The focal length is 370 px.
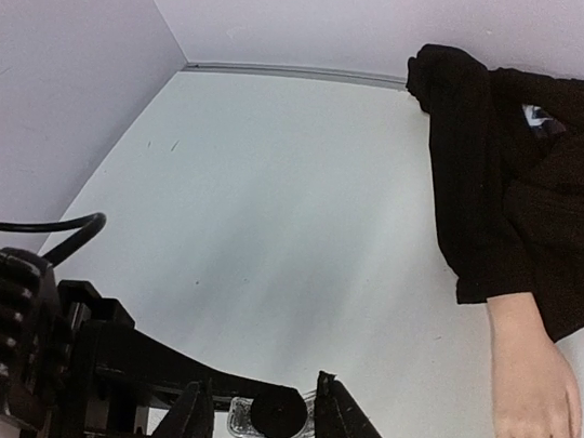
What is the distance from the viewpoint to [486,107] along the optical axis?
37.7cm

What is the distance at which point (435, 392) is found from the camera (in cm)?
30.4

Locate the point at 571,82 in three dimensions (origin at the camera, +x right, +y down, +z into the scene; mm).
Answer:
(364, -169, 366)

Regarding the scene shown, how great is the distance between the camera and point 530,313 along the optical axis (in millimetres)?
280

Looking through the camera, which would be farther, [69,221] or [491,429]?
[69,221]

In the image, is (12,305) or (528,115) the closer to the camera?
(12,305)

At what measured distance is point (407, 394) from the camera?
310 mm

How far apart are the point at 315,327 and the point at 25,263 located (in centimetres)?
33.6

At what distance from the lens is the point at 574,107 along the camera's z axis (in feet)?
1.134

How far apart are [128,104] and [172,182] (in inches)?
10.26

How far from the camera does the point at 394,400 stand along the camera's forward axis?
1.019ft

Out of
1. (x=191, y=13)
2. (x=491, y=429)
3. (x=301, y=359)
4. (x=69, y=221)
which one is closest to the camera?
(x=491, y=429)

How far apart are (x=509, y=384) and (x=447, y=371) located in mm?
64

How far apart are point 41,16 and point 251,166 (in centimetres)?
44.2

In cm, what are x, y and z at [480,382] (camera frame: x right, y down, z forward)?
(17.7, 15.2, 29.6)

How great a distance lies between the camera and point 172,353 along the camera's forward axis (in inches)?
5.09

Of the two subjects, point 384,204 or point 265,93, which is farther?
point 265,93

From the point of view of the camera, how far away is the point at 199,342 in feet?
1.286

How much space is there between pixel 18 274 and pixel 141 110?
0.735 metres

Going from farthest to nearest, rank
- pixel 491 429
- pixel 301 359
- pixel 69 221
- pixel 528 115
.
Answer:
pixel 69 221
pixel 528 115
pixel 301 359
pixel 491 429

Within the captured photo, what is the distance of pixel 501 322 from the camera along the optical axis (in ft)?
0.953

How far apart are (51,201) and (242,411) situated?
2.048 ft

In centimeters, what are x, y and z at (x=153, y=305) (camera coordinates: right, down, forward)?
(-17.2, 10.9, 43.4)
